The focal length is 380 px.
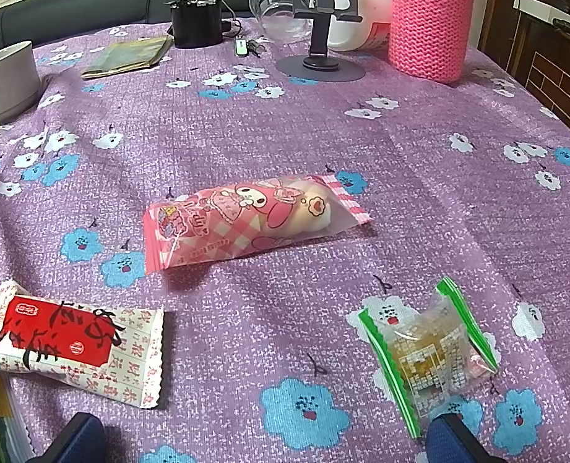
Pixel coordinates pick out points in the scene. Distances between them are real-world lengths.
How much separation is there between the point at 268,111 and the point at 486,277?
0.178m

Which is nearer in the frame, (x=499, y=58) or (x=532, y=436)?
(x=532, y=436)

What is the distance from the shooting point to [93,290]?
0.462 ft

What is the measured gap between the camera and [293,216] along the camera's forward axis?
0.513ft

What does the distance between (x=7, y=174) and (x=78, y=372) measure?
0.587 ft

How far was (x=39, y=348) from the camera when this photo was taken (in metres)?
0.101

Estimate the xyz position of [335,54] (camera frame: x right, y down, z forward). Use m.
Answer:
(0.054, -0.191, 0.371)

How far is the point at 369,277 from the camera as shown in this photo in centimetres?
15.0

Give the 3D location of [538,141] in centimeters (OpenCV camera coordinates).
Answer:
(20.5, -8.4, 25.6)

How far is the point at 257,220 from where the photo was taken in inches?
5.98

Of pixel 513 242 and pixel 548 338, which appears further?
pixel 513 242

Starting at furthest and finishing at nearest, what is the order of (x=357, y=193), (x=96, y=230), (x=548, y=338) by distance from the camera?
(x=357, y=193) → (x=96, y=230) → (x=548, y=338)

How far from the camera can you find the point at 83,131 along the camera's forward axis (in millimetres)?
234

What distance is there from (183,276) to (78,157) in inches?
4.81

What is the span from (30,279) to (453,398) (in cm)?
17.7

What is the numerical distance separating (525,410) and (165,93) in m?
0.315

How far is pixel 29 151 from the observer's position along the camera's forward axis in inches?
8.86

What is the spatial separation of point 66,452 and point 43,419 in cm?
3.9

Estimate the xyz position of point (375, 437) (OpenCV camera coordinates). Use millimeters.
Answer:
(29, 62, 102)

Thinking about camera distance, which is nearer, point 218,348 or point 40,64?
point 218,348

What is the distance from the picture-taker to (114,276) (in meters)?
0.147

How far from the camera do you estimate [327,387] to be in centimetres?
11.5

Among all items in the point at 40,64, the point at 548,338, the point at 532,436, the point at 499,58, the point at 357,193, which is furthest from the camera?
the point at 499,58
